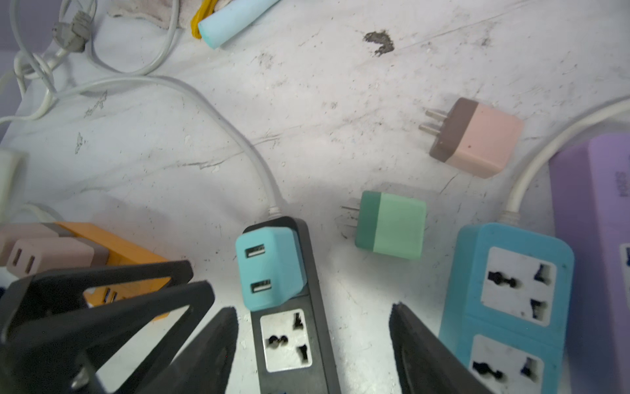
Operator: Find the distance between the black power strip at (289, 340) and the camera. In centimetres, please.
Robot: 15.5 cm or so.
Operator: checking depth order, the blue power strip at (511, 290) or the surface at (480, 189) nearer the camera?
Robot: The blue power strip at (511, 290) is in front.
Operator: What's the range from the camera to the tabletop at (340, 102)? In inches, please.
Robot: I'd estimate 8.5 in.
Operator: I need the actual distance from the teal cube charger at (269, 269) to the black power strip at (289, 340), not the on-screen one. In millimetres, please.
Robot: ~67 mm
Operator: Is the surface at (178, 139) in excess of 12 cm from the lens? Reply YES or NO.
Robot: YES
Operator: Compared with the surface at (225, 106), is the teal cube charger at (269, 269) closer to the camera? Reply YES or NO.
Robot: YES
